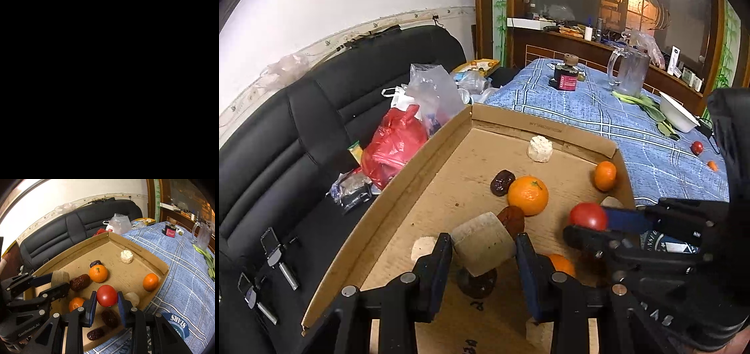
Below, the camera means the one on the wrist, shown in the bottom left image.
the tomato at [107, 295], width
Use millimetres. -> Probably around 29 mm.
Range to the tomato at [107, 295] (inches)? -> Roughly 4.1 in from the viewpoint.
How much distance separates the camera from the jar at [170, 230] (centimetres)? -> 24.6 cm, roughly.
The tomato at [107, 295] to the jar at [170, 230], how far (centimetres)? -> 37.8 cm
